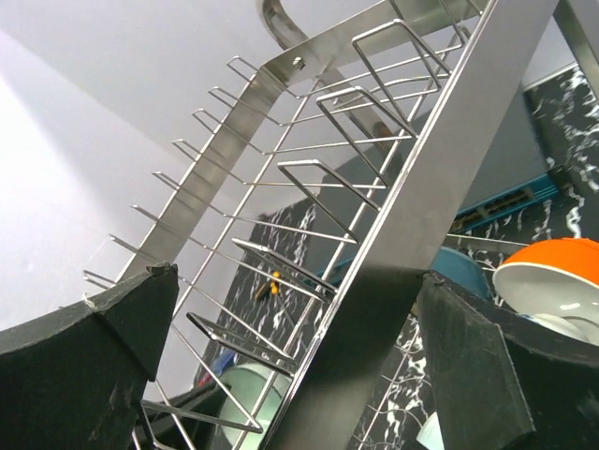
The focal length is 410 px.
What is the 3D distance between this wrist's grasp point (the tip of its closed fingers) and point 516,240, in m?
0.467

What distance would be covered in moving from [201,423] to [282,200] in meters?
0.732

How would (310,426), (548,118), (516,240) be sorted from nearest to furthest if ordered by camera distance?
1. (310,426)
2. (516,240)
3. (548,118)

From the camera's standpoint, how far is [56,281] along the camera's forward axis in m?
0.825

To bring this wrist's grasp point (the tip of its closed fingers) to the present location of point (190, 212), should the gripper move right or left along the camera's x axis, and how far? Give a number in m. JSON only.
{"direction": "left", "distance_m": 0.092}

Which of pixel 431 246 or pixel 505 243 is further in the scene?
pixel 505 243

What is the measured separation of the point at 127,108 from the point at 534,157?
0.900 m

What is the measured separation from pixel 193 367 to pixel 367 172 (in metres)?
0.600

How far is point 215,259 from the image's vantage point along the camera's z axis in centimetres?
108.6

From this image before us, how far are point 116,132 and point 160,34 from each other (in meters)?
0.287

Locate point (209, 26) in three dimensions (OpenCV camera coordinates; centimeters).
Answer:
(-17.4, -38.3, 79.2)

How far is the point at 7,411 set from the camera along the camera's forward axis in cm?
6.6

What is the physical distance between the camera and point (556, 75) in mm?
635

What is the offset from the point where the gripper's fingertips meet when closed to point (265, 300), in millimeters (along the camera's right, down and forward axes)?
(-74, 149, 760)

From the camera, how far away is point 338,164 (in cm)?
96.5

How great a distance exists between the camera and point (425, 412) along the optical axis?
47.8 cm

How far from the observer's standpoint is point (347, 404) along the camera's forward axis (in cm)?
13.4

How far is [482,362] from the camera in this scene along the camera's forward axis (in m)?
0.087

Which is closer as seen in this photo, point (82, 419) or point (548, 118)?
point (82, 419)

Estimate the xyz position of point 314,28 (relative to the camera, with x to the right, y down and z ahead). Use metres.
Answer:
(0.028, -0.351, 0.727)

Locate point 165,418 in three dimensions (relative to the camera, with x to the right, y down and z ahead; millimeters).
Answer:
(-139, 201, 423)

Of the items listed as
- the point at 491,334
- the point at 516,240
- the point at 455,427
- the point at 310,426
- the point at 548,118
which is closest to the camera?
the point at 491,334

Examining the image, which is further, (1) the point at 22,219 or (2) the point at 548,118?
(1) the point at 22,219

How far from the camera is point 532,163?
0.516 m

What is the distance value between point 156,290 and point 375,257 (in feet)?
0.233

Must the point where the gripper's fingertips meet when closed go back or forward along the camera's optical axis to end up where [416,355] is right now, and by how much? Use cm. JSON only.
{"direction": "forward", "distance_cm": 38.2}

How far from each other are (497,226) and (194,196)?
1.380ft
